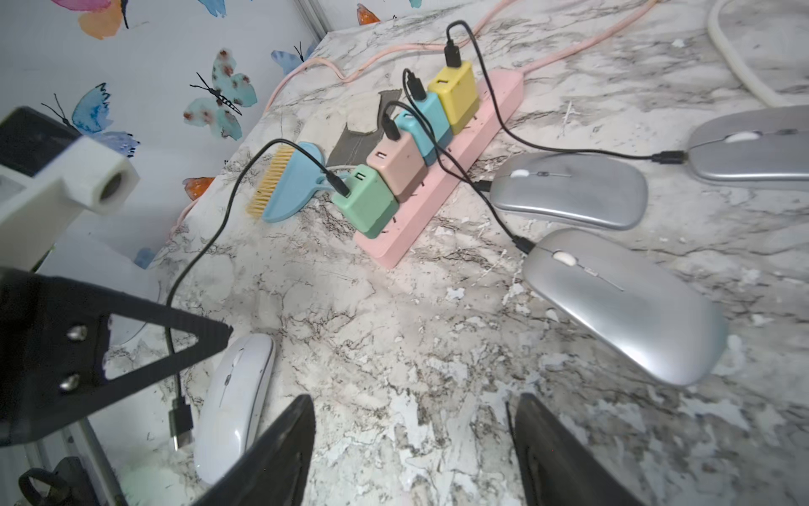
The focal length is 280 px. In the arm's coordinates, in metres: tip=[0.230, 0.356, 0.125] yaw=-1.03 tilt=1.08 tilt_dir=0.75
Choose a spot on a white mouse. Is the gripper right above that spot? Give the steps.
White mouse: at (234, 407)
Going straight down, the gripper lands at: (471, 431)
Gap right in the picture ≈ -0.191 m
Gap up in the picture ≈ 0.017 m
Picture right, in the arm's axes = (cos(yaw), sin(yaw)) = (cos(-1.03), sin(-1.03)) = (0.515, -0.857)
Picture up, in the arm's axes = (-sin(yaw), cos(yaw)) = (0.857, 0.515)
Move = gap right * picture right + gap up * picture up = -0.191 * (0.515, -0.857) + 0.017 * (0.857, 0.515) = (-0.084, 0.172) m
New position = tip + move = (0.230, 0.356) + (-0.084, 0.172) = (0.146, 0.528) m
Length of the move = sqrt((-0.084)^2 + 0.172^2) = 0.191 m
Lined up (within 0.02 m)? 0.191 >= 0.02, so no
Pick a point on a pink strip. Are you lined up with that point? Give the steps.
Pink strip: at (420, 227)
Going straight down, the gripper lands at: (471, 431)
Gap right in the picture ≈ -0.028 m
Gap up in the picture ≈ 0.154 m
Picture right, in the arm's axes = (cos(yaw), sin(yaw)) = (cos(-1.03), sin(-1.03)) = (0.515, -0.857)
Picture up, in the arm's axes = (-sin(yaw), cos(yaw)) = (0.857, 0.515)
Move = gap right * picture right + gap up * picture up = -0.028 * (0.515, -0.857) + 0.154 * (0.857, 0.515) = (0.118, 0.103) m
New position = tip + move = (0.230, 0.356) + (0.118, 0.103) = (0.348, 0.459) m
Length of the move = sqrt(0.118^2 + 0.103^2) = 0.157 m
Lined up (within 0.02 m)? 0.157 >= 0.02, so no
